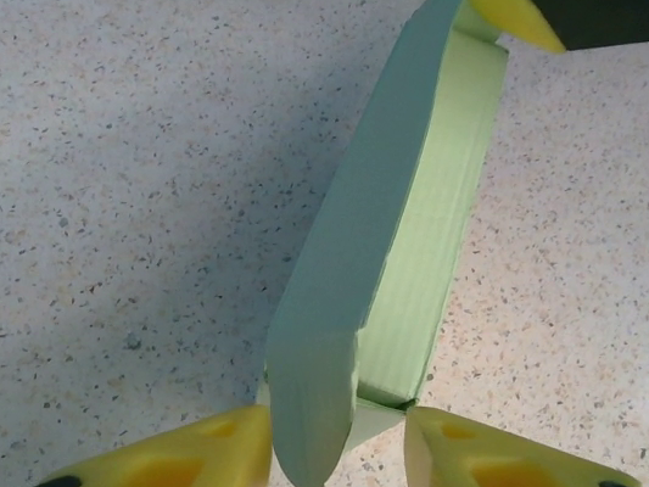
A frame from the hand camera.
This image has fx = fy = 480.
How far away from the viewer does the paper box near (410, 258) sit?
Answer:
12.9 cm
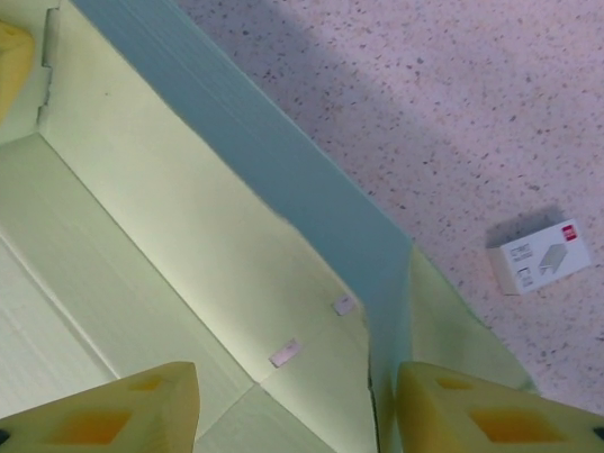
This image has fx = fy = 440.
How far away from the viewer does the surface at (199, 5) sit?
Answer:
25.3 cm
